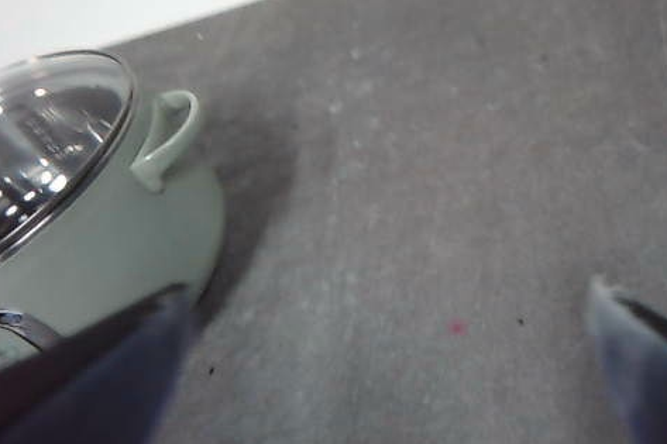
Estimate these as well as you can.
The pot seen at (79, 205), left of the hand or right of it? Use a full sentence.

The side of the gripper that the pot seen at (79, 205) is on is the left.

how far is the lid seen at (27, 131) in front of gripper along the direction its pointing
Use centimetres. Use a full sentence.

Looking down the gripper's axis, the fingertips are behind the lid seen at (27, 131) by 32.5 cm.

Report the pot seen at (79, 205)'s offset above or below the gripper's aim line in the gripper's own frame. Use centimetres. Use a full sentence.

The TCP, moving up or down in the end effector's frame to center on the pot seen at (79, 205), needs to go 6.6 cm down.

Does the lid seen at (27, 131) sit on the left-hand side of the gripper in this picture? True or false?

True.

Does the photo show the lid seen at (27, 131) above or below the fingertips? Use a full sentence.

The lid seen at (27, 131) appears above the fingertips in the photo.

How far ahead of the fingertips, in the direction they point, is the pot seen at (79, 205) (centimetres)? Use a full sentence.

Counting only the direction the gripper points, the pot seen at (79, 205) is ahead of the jaw tips by 19.9 cm.

